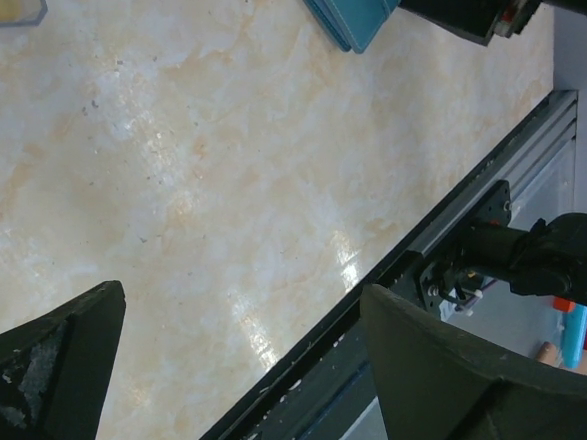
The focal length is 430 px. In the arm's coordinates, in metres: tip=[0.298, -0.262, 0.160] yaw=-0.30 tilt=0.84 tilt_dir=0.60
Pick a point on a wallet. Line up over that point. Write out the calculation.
Wallet: at (351, 19)
Spot straight below the gripper: (103, 224)
Offset right in the picture ≈ 0.179 m
Offset up in the picture ≈ 0.135 m
Picture right, in the arm's axes = (cos(yaw), sin(yaw)) = (cos(-0.30), sin(-0.30)) = (0.955, -0.296)
Picture up, in the arm's axes = (-sin(yaw), cos(yaw)) = (0.296, 0.955)
Move = offset right × picture right + offset up × picture up = 0.179 × (0.955, -0.296) + 0.135 × (0.296, 0.955) = (0.211, 0.076) m
New position = tip + move = (0.298, -0.262) + (0.211, 0.076) = (0.509, -0.186) m
Distance to move = √(0.211² + 0.076²) = 0.224 m
Lined up before the move (within 0.02 m)? 0.224 ≥ 0.02, so no
